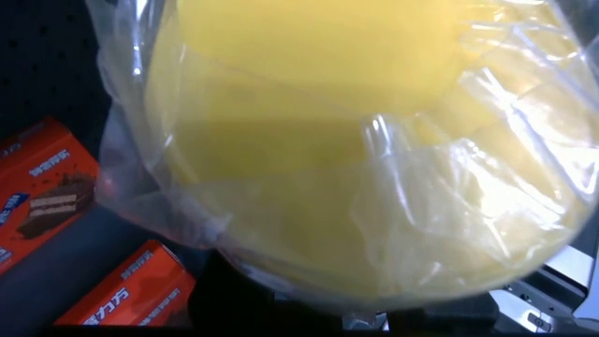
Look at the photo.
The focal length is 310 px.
Checking: how far is pixel [62, 241] from pixel [79, 231]? [centimeters] Just the number.
Answer: 1.6
Estimate the camera's range to pixel [62, 241]. [centimeters] Just the number.
Answer: 30.3
Tell me the distance from the camera to pixel [80, 265]. [centimeters] Just the number.
Answer: 29.8
